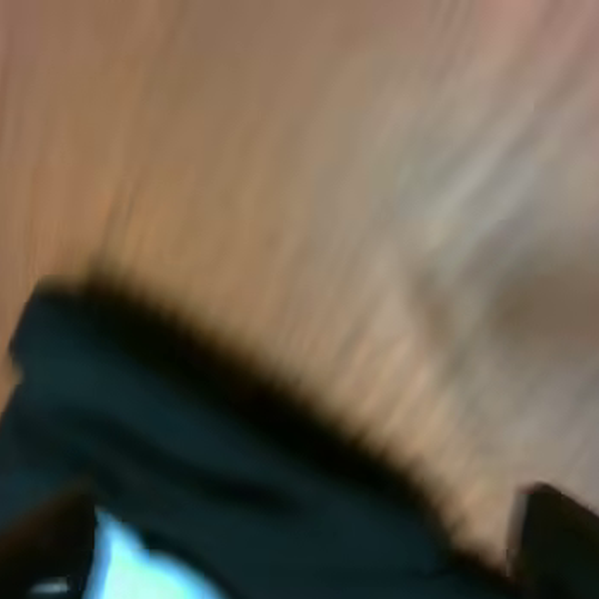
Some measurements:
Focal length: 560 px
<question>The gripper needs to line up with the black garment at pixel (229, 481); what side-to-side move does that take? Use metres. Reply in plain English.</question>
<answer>The lateral offset of the black garment at pixel (229, 481) from the gripper fingertips is 0.032 metres to the left.</answer>
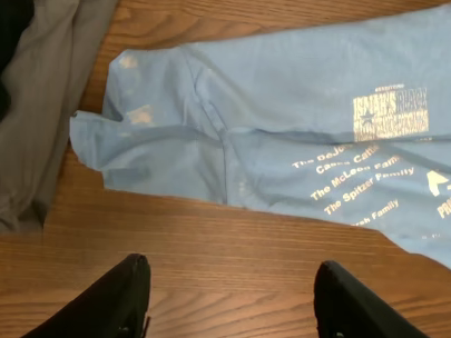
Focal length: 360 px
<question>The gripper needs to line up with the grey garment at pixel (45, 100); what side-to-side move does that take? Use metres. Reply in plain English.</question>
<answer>The lateral offset of the grey garment at pixel (45, 100) from the gripper fingertips is 0.143 metres to the left.</answer>
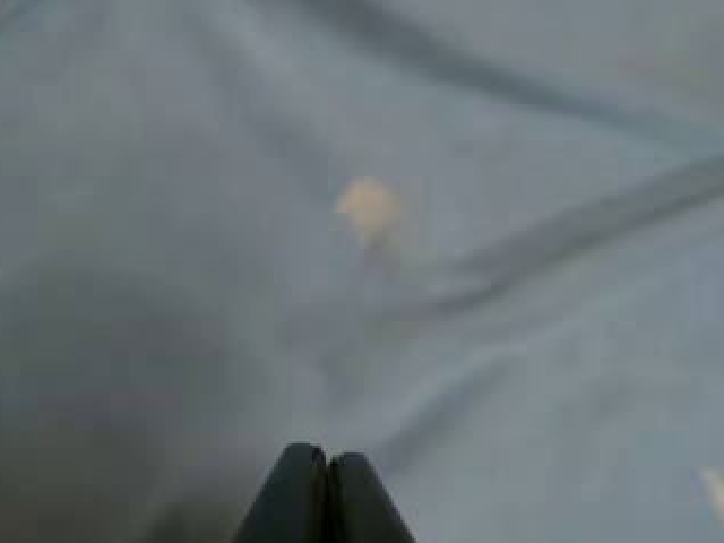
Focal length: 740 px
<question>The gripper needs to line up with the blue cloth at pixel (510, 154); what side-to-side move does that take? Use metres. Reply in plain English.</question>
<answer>The lateral offset of the blue cloth at pixel (510, 154) from the gripper fingertips is 0.048 metres to the right.</answer>
